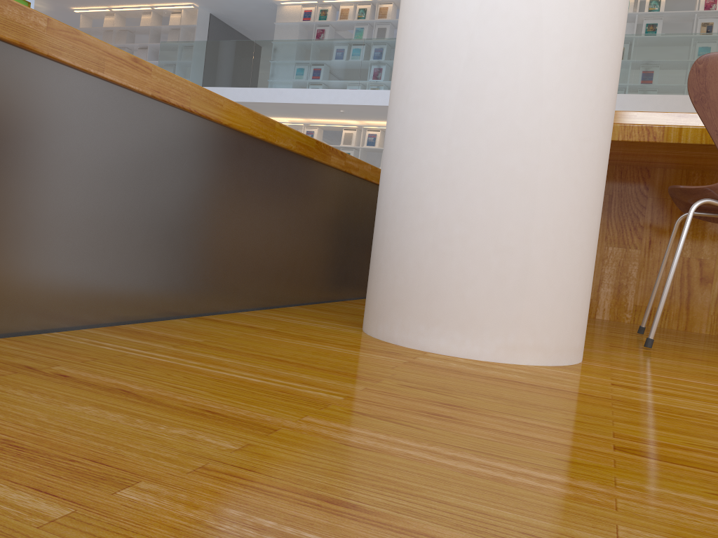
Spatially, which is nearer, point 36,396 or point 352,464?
point 352,464

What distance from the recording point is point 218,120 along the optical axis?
1140 mm

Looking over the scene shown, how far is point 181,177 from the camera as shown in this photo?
108 centimetres

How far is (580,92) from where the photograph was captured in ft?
3.38

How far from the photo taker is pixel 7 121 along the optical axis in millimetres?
761

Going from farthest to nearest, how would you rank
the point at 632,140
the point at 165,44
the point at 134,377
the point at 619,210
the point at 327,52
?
the point at 165,44 > the point at 327,52 > the point at 619,210 > the point at 632,140 > the point at 134,377

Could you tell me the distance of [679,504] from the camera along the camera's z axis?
1.55 ft

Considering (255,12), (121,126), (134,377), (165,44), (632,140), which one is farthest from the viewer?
(255,12)

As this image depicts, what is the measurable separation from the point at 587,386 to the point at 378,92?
828 centimetres

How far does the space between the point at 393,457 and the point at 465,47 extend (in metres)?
0.76

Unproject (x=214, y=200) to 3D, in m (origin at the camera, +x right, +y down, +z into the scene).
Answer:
(-0.27, -0.13, 1.17)

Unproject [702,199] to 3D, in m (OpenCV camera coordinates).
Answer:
(0.81, -0.16, 1.46)

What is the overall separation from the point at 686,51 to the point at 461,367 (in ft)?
26.2

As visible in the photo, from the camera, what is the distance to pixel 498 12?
1.01 metres

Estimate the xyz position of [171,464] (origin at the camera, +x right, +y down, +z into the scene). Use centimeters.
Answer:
(-13, 14, 43)

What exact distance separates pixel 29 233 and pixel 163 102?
322 mm

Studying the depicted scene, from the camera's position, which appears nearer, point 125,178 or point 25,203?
point 25,203

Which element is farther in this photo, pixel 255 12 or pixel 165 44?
pixel 255 12

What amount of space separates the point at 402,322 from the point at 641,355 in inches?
23.4

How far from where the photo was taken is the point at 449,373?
2.90ft

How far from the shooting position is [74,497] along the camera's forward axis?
37 centimetres

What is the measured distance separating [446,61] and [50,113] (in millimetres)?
618

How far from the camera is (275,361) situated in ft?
2.71
